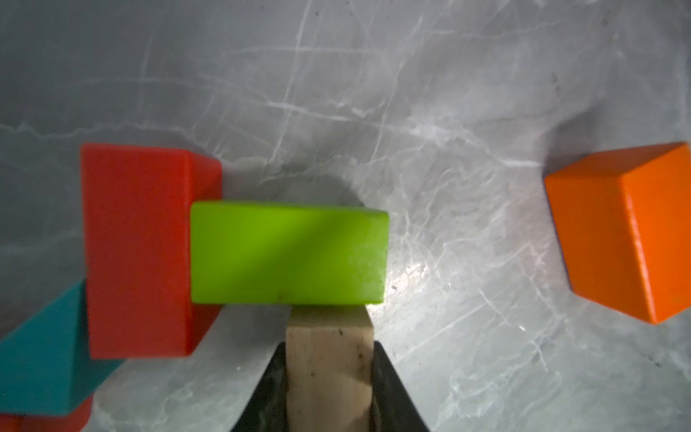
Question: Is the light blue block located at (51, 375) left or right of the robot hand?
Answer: Left.

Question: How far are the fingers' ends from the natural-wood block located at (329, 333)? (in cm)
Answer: Roughly 2.9 centimeters.

